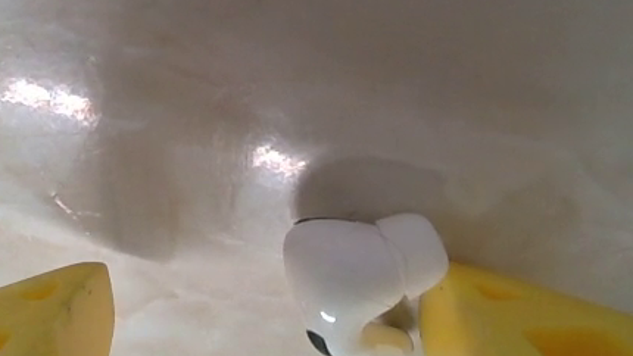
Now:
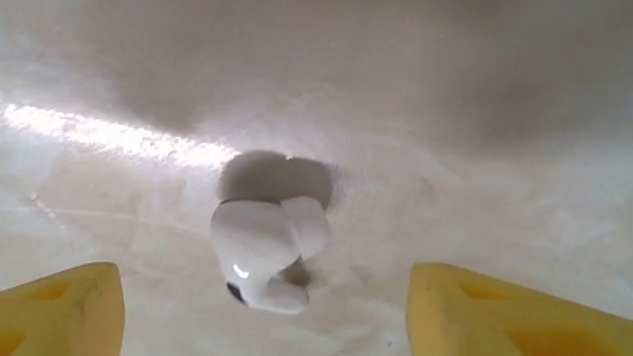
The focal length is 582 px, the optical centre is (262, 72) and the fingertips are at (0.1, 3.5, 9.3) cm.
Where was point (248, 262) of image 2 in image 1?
[334, 302]
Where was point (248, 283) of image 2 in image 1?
[335, 330]
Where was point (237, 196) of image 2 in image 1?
[320, 213]
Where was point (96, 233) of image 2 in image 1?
[128, 243]
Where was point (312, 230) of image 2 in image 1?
[421, 259]
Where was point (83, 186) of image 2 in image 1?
[112, 184]
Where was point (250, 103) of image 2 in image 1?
[341, 86]
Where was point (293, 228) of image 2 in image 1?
[395, 256]
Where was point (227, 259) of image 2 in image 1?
[306, 296]
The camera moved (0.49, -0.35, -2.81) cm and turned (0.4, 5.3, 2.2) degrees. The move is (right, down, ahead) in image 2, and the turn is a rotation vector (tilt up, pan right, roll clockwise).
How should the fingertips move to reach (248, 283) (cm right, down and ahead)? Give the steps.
In image 1: (335, 330)
Lens distortion: small
Corrected for the turn = (335, 330) rotated by (-0.4, -5.3, -2.2) degrees = (291, 331)
Shift in y = 331 - 283 = 48 px
Pixels from centre = 331 - 72 = 259 px
Depth = (focal length * move down - pixels from centre * move ahead) / shift = (582 * (-0.35) - 259 * (-2.81)) / 48 = (-203.7 - (-727.79)) / 48 = 524.09 / 48 = 10.9 cm
Right of the camera = (x - centre x) * depth / focal length = (248 - 262) * 10.9 / 582 = -0.3 cm
Down from the camera = (y - centre y) * depth / focal length = (283 - 72) * 10.9 / 582 = 4.0 cm
From the fingertips = (right, down, depth) - fingertips = (-0.3, 4.0, 10.9) - (0.1, 3.5, 9.3) = (-0.4, 0.5, 1.6) cm
Between the fingers? maybe
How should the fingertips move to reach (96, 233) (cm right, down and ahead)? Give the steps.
In image 1: (128, 243)
Lens distortion: small
Corrected for the turn = (128, 243) rotated by (-0.4, -5.3, -2.2) degrees = (77, 258)
Shift in y = 258 - 233 = 25 px
Pixels from centre = 258 - 72 = 186 px
Depth = (focal length * move down - pixels from centre * move ahead) / shift = (582 * (-0.35) - 186 * (-2.81)) / 25 = (-203.7 - (-522.66)) / 25 = 318.96 / 25 = 12.8 cm
Right of the camera = (x - centre x) * depth / focal length = (96 - 262) * 12.8 / 582 = -3.7 cm
Down from the camera = (y - centre y) * depth / focal length = (233 - 72) * 12.8 / 582 = 3.5 cm
From the fingertips = (right, down, depth) - fingertips = (-3.7, 3.5, 12.8) - (0.1, 3.5, 9.3) = (-3.8, 0.0, 3.5) cm
Between the fingers? no
